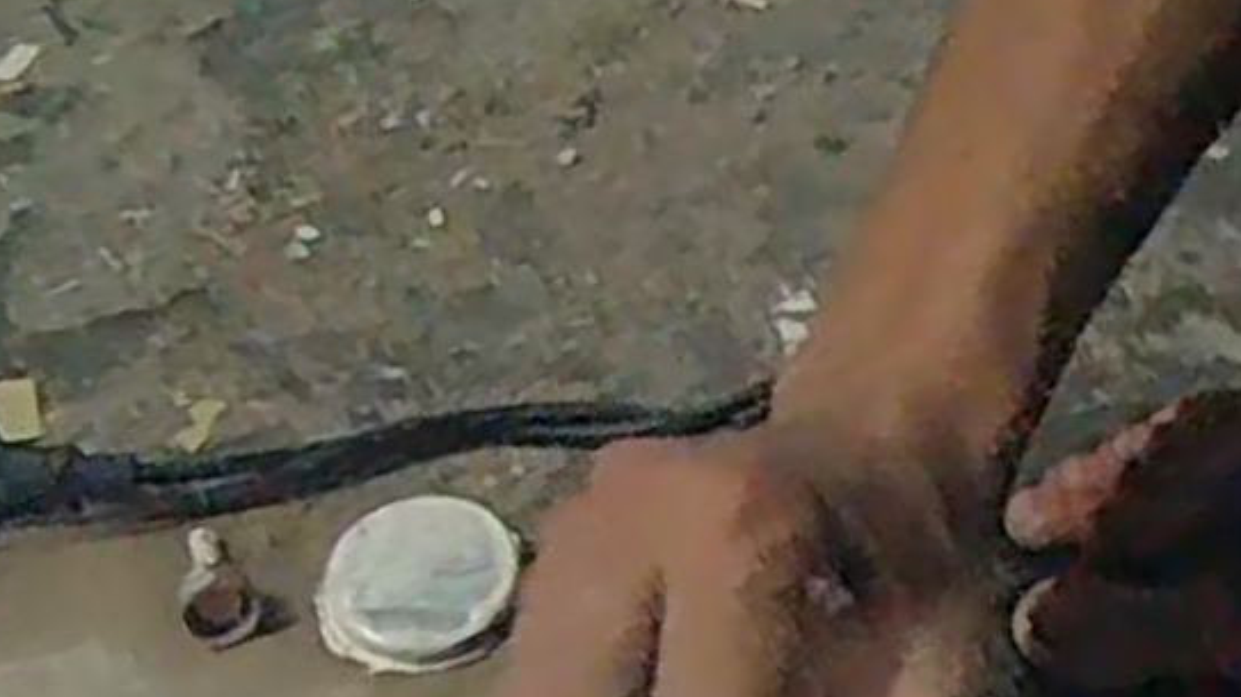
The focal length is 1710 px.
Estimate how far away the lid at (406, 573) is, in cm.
49.2
